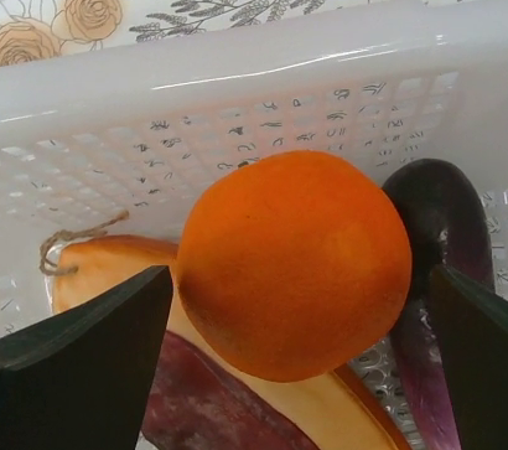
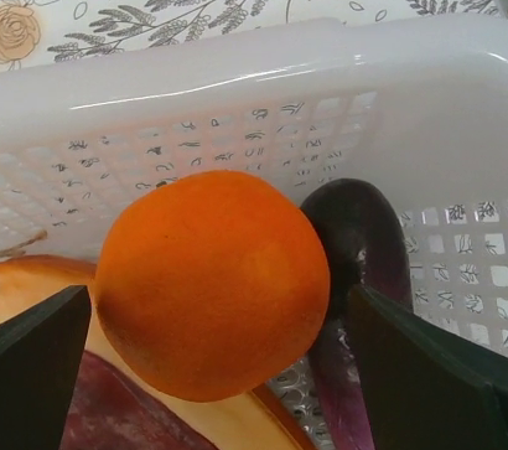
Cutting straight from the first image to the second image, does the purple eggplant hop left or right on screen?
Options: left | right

left

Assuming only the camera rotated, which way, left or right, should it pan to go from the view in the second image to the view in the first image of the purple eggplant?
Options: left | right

left

